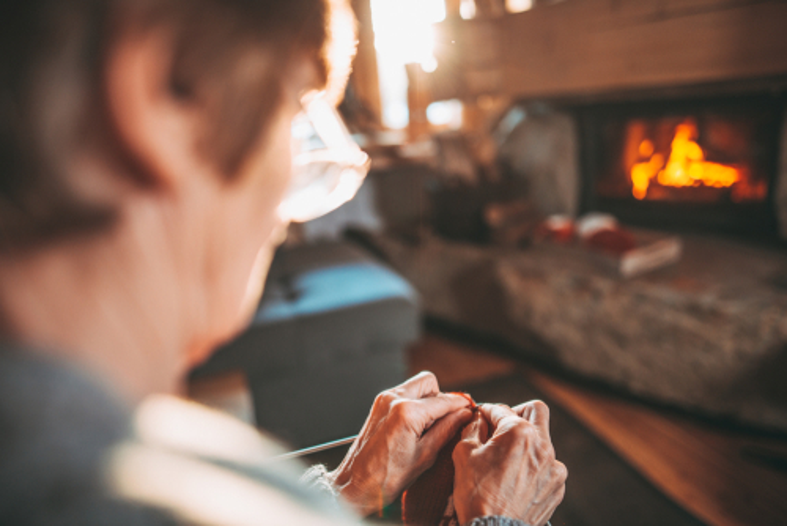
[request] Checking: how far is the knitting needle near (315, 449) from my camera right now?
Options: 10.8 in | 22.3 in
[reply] 22.3 in
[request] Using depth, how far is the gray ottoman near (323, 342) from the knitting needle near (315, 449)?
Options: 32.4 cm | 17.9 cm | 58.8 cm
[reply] 58.8 cm
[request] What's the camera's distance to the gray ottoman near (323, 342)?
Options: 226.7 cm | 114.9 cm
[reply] 114.9 cm
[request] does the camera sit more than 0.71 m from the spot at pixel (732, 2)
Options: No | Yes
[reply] Yes
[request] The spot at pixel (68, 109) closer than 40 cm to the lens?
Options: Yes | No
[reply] Yes
